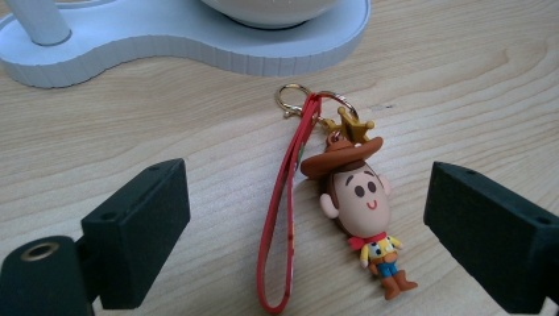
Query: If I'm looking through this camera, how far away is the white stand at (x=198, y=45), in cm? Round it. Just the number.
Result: 18
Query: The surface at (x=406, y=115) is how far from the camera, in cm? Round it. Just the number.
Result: 18
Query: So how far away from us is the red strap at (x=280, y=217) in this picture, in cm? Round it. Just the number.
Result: 14
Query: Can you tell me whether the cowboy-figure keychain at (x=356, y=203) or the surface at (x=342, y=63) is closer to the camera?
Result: cowboy-figure keychain at (x=356, y=203)
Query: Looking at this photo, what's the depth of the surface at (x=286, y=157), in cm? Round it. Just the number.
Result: 14
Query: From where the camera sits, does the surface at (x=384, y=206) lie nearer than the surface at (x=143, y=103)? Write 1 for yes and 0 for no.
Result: 1
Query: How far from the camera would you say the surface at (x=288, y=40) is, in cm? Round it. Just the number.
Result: 19
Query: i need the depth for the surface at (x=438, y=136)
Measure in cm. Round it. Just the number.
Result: 18
